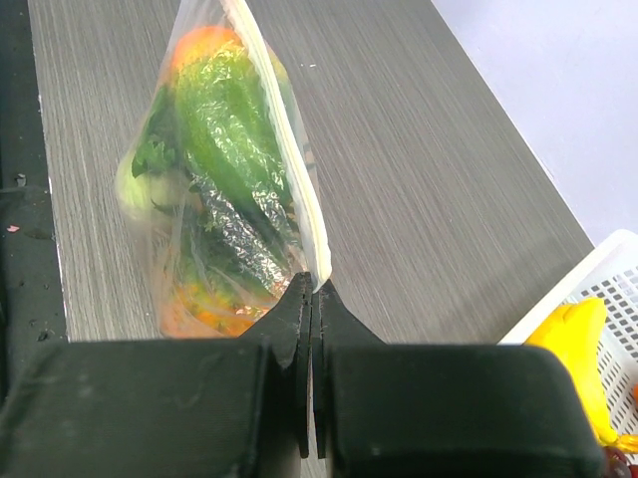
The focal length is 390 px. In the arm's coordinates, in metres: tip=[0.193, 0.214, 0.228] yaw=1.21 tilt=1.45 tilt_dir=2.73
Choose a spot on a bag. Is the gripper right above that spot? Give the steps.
Bag: at (217, 199)
Going straight down, the gripper lands at: (313, 285)
Offset right in the picture ≈ -0.039 m
Offset up in the picture ≈ 0.048 m
Picture right, in the arm's axes = (cos(yaw), sin(yaw)) = (cos(1.21), sin(1.21)) = (0.353, 0.936)
Picture up, in the arm's axes = (-sin(yaw), cos(yaw)) = (-0.936, 0.353)
Move = offset right · picture right + offset up · picture up = -0.039 · (0.353, 0.936) + 0.048 · (-0.936, 0.353) = (-0.059, -0.020) m
New position = tip + move = (0.193, 0.214) + (-0.059, -0.020) = (0.134, 0.194) m
Length of the move = √((-0.059)² + (-0.020)²) = 0.062 m
Lined up (within 0.02 m)? 0.062 ≥ 0.02, so no
